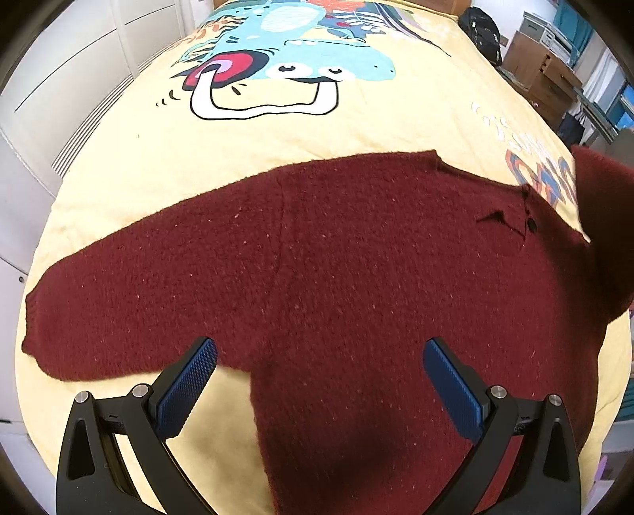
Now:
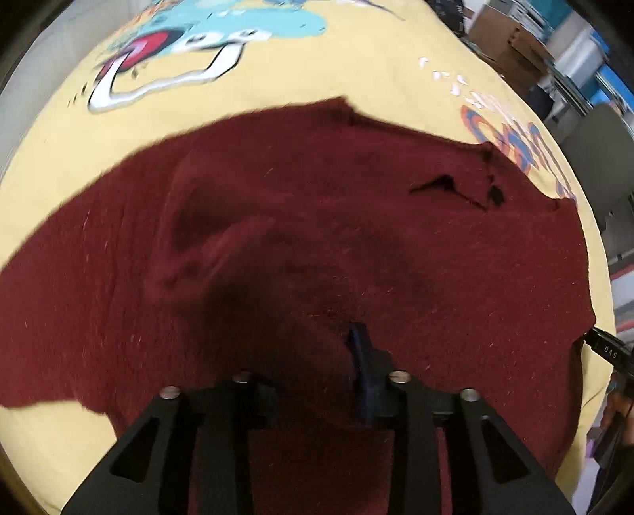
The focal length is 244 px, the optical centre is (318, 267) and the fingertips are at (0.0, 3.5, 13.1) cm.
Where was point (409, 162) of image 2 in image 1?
[474, 200]
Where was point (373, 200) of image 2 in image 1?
[454, 228]
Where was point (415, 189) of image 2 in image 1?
[479, 220]
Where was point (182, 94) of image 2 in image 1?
[298, 121]
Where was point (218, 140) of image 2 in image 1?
[356, 171]
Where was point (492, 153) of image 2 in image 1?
[529, 193]
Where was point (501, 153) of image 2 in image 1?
[535, 191]
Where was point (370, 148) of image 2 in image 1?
[450, 189]
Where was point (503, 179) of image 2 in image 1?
[536, 213]
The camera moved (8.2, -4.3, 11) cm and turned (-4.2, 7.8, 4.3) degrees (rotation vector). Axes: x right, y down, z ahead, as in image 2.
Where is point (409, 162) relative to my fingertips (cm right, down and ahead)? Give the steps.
In image 1: (474, 200)
Lens distortion: too large to triangulate
Depth ≈ 16.2 cm
Right of the camera ≈ 6.8 cm
Down from the camera ≈ -7.9 cm
Offset = (right, down, depth) − fingertips = (6.8, -7.9, 16.2) − (0.0, 3.5, 13.1) = (6.8, -11.4, 3.1) cm
Is that point where the fingertips would close? no
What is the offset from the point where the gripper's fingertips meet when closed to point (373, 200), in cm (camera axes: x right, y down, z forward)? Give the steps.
In image 1: (454, 228)
Lens distortion: too large to triangulate
Depth ≈ 14.7 cm
Right of the camera ≈ 3.4 cm
Down from the camera ≈ -4.2 cm
Offset = (right, down, depth) − fingertips = (3.4, -4.2, 14.7) − (0.0, 3.5, 13.1) = (3.4, -7.7, 1.6) cm
Is that point where the fingertips would close? no
